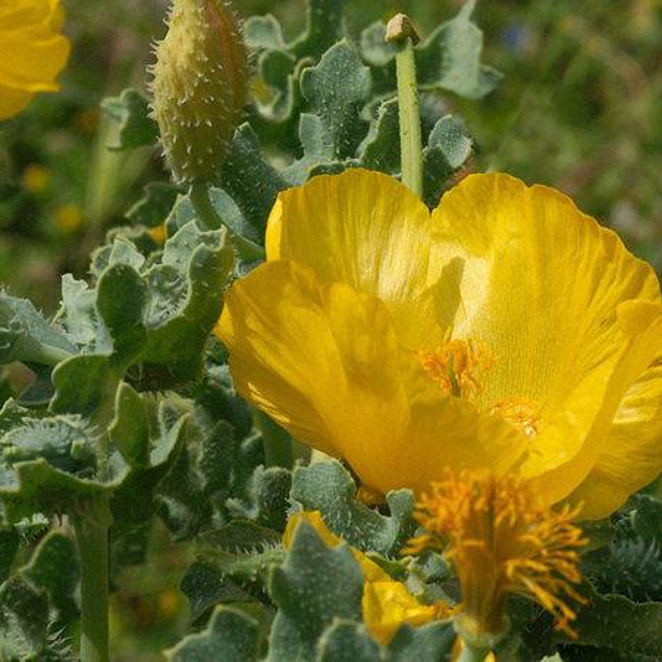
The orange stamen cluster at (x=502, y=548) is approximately 2.8 cm in width.
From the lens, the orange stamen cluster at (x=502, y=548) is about 35.3 cm away.
